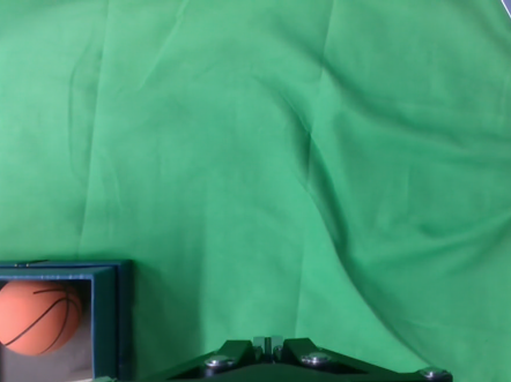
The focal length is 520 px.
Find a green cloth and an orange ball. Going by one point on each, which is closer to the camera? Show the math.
Green cloth: at (352, 165), depth ≈ 42.5 cm
Orange ball: at (36, 309), depth ≈ 35.6 cm
Depths: 35.6 < 42.5
Answer: orange ball
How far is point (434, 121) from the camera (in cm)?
42.5
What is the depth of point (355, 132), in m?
0.425
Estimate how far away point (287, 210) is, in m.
0.424
